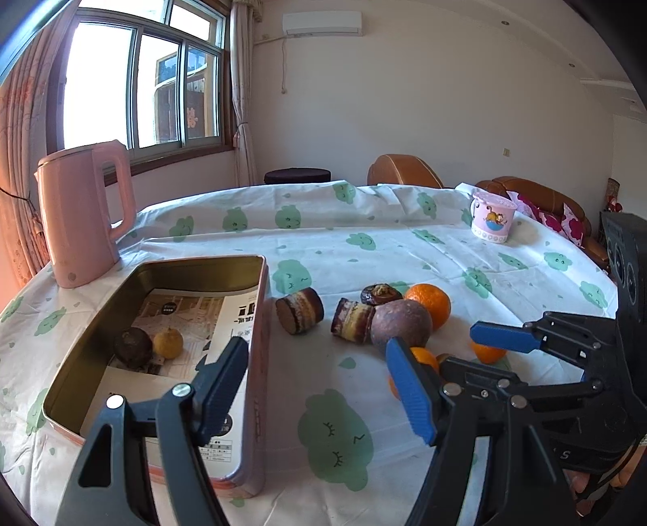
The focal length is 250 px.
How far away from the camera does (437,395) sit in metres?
0.07

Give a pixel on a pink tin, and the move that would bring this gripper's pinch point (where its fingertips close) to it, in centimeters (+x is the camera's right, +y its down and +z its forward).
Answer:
[258, 323], offset (-3.8, -0.4, 2.7)

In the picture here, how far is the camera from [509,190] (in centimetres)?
183.6

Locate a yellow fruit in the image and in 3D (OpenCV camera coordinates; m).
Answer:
[168, 343], at (-0.116, 0.053, 0.165)

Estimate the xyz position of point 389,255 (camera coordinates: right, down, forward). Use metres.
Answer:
(0.100, -0.029, 0.329)

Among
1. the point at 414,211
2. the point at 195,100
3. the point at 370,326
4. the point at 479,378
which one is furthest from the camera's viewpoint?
the point at 195,100

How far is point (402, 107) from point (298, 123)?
41.47 inches

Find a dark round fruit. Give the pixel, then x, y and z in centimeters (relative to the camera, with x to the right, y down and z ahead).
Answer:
(133, 347), at (-14.6, 5.7, 15.2)

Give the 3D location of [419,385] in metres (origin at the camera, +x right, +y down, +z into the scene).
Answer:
(0.036, 0.038, 0.075)

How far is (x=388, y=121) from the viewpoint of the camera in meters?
2.01

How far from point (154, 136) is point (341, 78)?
1778 millimetres

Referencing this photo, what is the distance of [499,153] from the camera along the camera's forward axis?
1917 millimetres

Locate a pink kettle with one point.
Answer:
[81, 218]

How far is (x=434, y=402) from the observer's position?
0.07 m

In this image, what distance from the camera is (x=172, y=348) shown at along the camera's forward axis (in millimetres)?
166

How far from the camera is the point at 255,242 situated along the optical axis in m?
0.36

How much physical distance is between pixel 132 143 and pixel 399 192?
1.41 meters

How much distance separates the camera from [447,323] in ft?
0.70

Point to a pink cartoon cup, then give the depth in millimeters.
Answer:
[491, 220], 381 millimeters

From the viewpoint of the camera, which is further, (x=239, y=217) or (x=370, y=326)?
(x=239, y=217)

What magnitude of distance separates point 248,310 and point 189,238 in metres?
0.22

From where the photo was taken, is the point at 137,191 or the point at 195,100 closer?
the point at 137,191
